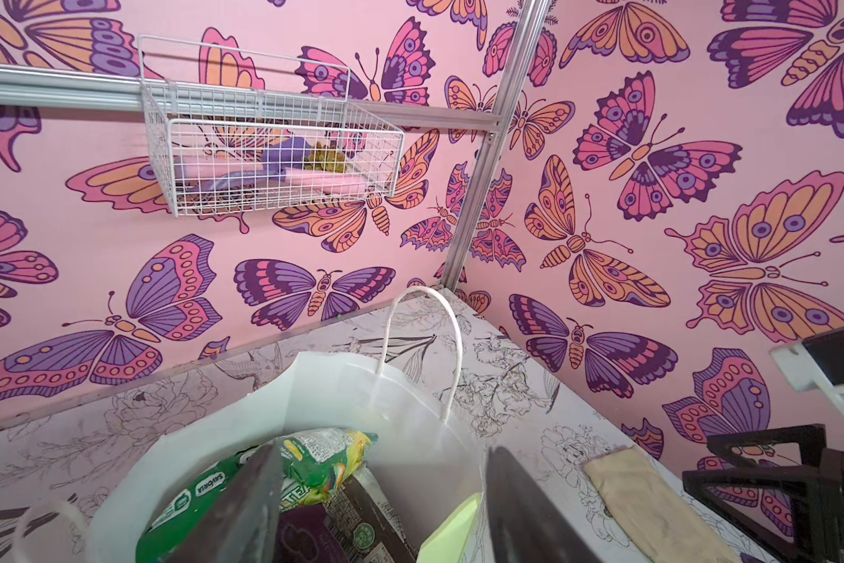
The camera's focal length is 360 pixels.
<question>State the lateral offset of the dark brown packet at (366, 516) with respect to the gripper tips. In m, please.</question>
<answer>Left 0.016 meters.</answer>
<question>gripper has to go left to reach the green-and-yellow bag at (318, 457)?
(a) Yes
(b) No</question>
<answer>(a) Yes</answer>
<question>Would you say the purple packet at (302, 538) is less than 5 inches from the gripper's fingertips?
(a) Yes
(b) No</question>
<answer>(b) No</answer>
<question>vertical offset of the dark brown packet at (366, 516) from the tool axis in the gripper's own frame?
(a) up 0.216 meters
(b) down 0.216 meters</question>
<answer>(b) down 0.216 meters</answer>
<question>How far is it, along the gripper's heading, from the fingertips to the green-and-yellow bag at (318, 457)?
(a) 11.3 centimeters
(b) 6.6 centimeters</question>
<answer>(a) 11.3 centimeters</answer>
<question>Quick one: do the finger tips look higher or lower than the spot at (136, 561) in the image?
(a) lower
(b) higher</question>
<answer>(b) higher</answer>
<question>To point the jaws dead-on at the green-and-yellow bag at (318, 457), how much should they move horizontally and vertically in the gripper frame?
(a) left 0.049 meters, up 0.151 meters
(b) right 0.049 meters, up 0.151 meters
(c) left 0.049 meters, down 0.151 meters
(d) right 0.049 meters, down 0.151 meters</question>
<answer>(c) left 0.049 meters, down 0.151 meters</answer>
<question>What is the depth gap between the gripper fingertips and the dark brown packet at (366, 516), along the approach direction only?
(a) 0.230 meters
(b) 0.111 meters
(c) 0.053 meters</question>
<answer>(b) 0.111 meters</answer>
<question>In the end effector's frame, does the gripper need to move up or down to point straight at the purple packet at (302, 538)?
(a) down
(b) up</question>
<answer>(a) down</answer>
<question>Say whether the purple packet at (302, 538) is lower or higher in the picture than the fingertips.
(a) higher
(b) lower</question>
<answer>(b) lower</answer>
